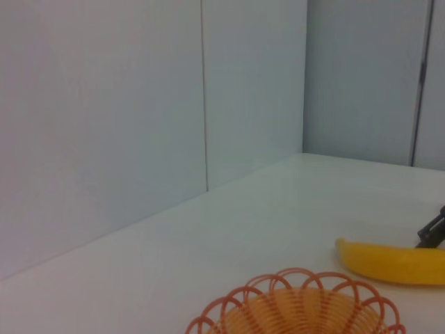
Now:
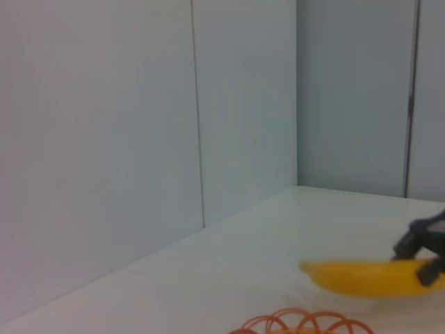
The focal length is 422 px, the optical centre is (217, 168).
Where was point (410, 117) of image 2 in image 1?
[421, 83]
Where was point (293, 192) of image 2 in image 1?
[298, 159]
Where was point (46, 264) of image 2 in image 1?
[49, 222]
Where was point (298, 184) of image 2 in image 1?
[303, 150]
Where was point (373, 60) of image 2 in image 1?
[386, 23]
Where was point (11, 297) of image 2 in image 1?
[14, 253]
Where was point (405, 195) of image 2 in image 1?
[412, 163]
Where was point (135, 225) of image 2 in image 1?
[139, 186]
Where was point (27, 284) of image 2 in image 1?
[30, 241]
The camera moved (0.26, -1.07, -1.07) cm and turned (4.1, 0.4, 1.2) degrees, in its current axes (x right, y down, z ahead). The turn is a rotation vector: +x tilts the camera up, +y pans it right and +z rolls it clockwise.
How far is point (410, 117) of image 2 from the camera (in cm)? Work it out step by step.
Match in image 1: (421, 83)
Lens distortion: small
With the camera's turn undone = (421, 83) rotated by (-4.1, -0.4, -1.2) degrees = (413, 110)
Shift in y = 110 - 117 = -7 px, too small to triangulate
Depth ≈ 93.7 cm
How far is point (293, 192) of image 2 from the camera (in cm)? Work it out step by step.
Match in image 1: (298, 159)
Lens distortion: small
With the camera's turn undone = (298, 159) rotated by (-4.1, -0.4, -1.2) degrees = (295, 188)
Shift in y = 188 - 192 = -4 px, too small to triangulate
Depth ≈ 104.8 cm
